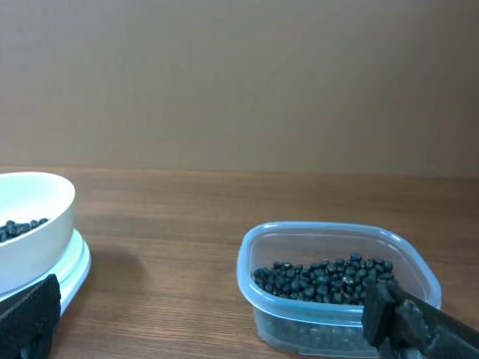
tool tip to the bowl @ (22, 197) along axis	27.1 centimetres.
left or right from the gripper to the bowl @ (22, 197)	Left.
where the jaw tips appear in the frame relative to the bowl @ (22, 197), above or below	Below.
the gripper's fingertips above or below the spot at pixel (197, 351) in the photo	Above.
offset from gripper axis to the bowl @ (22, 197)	23.8 centimetres left, 11.2 centimetres down.
